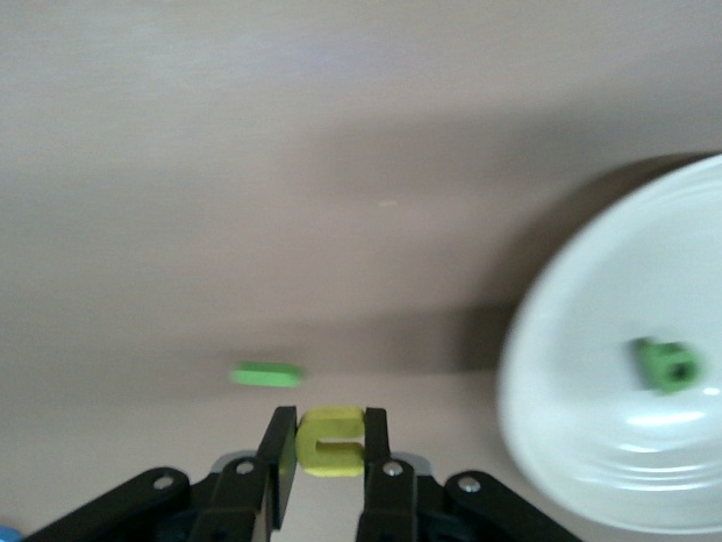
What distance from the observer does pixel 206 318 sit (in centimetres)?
22.2

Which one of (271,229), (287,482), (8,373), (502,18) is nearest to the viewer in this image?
(287,482)

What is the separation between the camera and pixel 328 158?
193 mm

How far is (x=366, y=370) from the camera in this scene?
0.757 feet

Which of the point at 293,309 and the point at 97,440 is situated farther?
the point at 97,440

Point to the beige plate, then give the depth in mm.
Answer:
(591, 375), 222 mm

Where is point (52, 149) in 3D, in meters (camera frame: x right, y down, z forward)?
(-0.134, -0.053, 0.195)

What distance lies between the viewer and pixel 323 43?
0.581 ft

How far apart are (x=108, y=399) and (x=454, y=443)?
0.621ft

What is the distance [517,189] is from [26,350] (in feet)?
0.844

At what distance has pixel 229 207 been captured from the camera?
202 millimetres

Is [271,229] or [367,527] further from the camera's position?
[271,229]

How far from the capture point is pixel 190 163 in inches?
7.69

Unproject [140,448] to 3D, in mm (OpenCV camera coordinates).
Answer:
(-125, 101, 254)

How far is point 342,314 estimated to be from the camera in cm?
22.0

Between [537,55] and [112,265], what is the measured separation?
20.9 centimetres

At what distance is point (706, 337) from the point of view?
0.215 m

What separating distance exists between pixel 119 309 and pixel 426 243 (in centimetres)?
15.4
